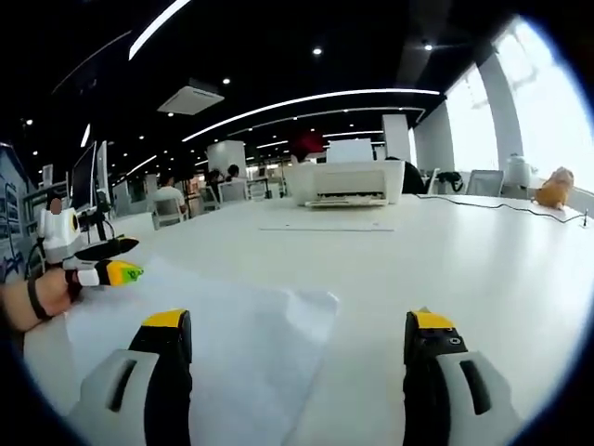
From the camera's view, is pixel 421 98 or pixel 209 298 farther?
pixel 421 98

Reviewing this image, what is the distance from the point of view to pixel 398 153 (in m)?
4.698

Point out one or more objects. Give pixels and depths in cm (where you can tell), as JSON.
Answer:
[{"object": "counter", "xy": [464, 251], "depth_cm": 20.4}, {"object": "orange toy", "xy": [555, 189]}, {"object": "white printer", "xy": [345, 183], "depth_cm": 65.6}]

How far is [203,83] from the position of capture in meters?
2.251

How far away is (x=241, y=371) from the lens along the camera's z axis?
3.75 inches

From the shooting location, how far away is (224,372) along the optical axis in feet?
0.306

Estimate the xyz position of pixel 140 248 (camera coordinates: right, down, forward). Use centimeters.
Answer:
(-40.7, 5.8, 38.5)

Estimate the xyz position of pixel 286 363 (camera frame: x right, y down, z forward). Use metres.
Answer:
(-0.007, 0.088, 0.102)

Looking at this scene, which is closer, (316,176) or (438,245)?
(438,245)

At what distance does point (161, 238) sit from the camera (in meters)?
0.473

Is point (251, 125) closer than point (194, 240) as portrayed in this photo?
No

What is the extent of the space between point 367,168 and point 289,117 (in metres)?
4.988

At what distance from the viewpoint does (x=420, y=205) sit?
0.540 metres

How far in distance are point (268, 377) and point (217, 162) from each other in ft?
19.884

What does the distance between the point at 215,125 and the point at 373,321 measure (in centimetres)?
514.6

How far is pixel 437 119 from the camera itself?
337.2cm

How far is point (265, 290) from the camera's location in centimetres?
19.6

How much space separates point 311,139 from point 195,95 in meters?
2.089
